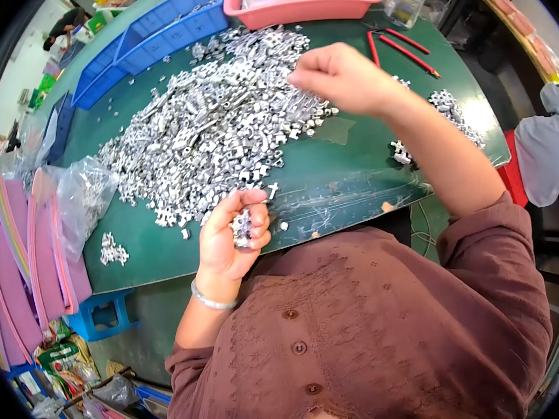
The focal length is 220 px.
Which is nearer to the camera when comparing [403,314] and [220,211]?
[403,314]

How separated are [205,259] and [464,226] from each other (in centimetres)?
29.3

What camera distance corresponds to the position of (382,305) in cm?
15.8

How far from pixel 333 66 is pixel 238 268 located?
238mm

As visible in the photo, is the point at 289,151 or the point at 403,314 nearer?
the point at 403,314

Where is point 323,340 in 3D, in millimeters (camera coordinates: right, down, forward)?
(37, 113, 157)

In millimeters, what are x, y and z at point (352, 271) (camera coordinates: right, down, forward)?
(74, 63, 202)

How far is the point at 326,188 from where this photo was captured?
0.293 metres

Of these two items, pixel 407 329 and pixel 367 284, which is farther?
pixel 367 284

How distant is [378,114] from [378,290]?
16.4 cm

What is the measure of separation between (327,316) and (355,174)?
19.7 centimetres

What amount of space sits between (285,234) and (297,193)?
6.1cm

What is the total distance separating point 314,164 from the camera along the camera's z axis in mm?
297

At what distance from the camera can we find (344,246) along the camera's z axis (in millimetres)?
250

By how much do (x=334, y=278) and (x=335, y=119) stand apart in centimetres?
22.5

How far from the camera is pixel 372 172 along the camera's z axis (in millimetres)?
284

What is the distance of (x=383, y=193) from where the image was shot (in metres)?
0.279

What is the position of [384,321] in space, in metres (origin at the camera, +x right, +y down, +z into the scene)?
(0.088, 0.095, 0.146)

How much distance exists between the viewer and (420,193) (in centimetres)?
27.0

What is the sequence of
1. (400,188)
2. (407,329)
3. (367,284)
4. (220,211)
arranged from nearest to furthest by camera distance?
(407,329)
(367,284)
(220,211)
(400,188)

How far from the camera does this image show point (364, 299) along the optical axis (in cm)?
17.2

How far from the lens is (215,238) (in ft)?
0.726

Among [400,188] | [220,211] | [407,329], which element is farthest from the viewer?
[400,188]
